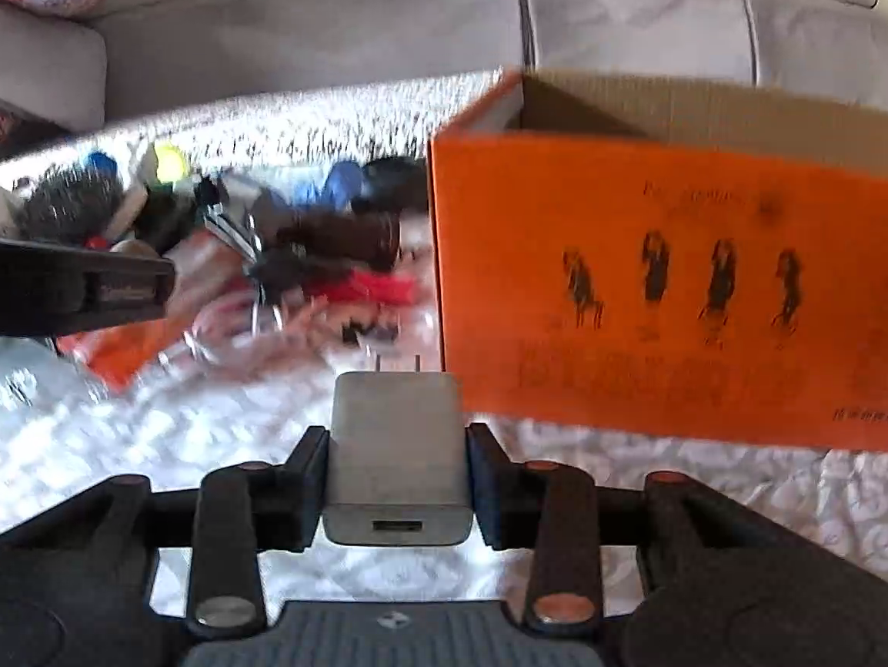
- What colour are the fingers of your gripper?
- Your gripper's fingers are black.
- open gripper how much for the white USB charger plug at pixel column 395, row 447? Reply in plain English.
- The white USB charger plug at pixel column 395, row 447: about 0.028 m.
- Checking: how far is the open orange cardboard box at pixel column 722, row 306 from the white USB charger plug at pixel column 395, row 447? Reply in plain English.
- Roughly 0.102 m in a straight line.
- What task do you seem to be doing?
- Sorting small items, perhaps into a box.
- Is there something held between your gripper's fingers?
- Yes, your gripper is holding something between its fingers.
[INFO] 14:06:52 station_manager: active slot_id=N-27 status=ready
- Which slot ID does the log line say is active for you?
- The active slot ID is N-27.
